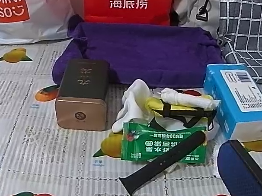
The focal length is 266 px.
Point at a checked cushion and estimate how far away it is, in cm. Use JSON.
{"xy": [259, 20], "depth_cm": 61.7}
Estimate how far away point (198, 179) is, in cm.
35.0
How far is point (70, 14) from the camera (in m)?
0.68
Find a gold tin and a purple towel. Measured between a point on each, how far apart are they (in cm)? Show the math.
Gold tin: pixel (82, 99), depth ≈ 40.7 cm
Purple towel: pixel (138, 52), depth ≈ 63.1 cm
Offset across the image ≈ 14.0 cm
Depth offset = 63.1 − 40.7 = 22.4 cm
Distance = √(offset across the image² + depth offset²) = √(14.0² + 22.4²) = 26.4 cm
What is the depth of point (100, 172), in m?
0.36
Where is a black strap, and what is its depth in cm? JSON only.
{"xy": [162, 163], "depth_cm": 34.8}
